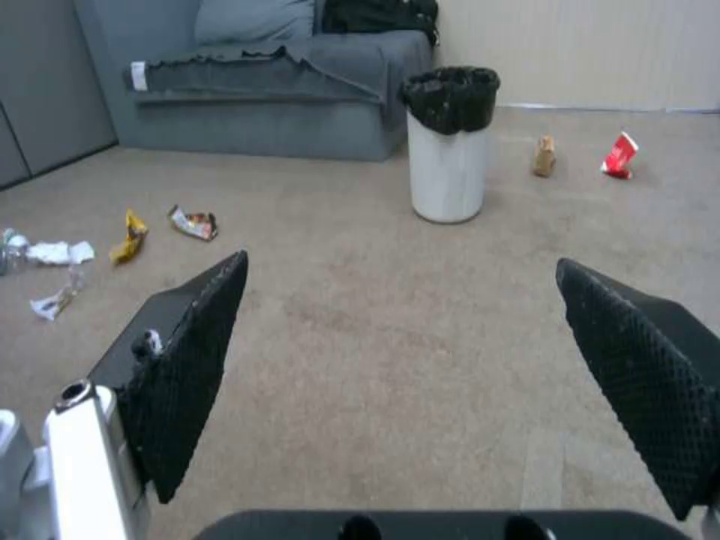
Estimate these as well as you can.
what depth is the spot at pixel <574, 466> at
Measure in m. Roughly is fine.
0.48 m

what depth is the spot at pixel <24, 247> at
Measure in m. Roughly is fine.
1.02 m

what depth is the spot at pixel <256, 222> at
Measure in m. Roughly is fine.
1.09 m

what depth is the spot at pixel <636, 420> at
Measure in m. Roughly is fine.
0.09 m

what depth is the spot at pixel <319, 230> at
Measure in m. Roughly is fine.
1.02 m

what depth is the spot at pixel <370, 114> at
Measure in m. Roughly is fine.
1.31 m

